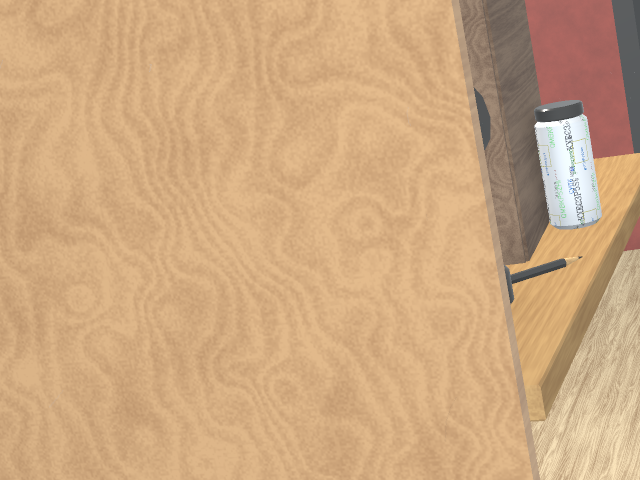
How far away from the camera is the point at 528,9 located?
14.082 ft

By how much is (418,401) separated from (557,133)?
64.3 centimetres

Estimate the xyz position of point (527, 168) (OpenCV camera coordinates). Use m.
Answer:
(0.232, -0.080, 1.488)

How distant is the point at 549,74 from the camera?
4325 mm

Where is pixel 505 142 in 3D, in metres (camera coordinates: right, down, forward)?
(0.194, -0.102, 1.394)

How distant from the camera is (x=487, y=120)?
49.38 inches

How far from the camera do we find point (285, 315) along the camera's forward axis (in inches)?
37.72

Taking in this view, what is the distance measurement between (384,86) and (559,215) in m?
0.68

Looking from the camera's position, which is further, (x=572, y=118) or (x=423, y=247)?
(x=572, y=118)

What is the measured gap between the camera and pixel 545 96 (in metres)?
4.34

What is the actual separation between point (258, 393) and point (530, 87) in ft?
2.40

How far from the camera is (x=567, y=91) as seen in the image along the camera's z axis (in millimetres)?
4325

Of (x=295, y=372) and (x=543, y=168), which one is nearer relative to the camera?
(x=295, y=372)

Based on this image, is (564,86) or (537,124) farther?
(564,86)

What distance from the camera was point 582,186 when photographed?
4.974 feet

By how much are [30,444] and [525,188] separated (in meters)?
0.64

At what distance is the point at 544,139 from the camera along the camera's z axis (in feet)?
4.97
